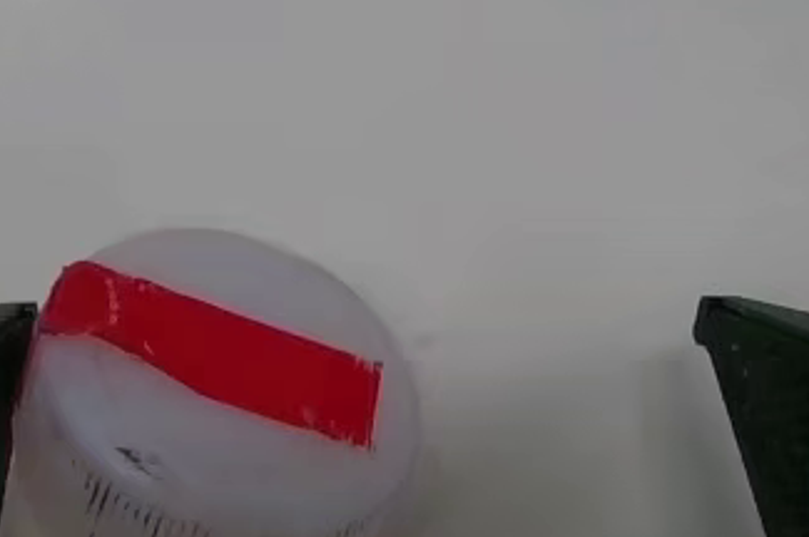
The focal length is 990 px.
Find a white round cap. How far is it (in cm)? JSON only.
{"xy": [220, 408], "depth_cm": 8.6}
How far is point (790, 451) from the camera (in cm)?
8.4
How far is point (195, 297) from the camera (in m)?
0.095
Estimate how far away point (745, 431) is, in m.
0.093
